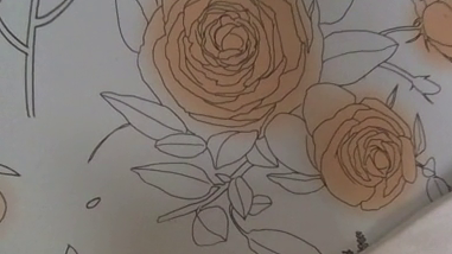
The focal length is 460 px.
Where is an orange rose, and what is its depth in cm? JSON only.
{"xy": [229, 55], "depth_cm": 10.5}
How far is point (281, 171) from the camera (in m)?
0.108
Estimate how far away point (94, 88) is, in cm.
9.9
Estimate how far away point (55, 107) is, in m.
0.098
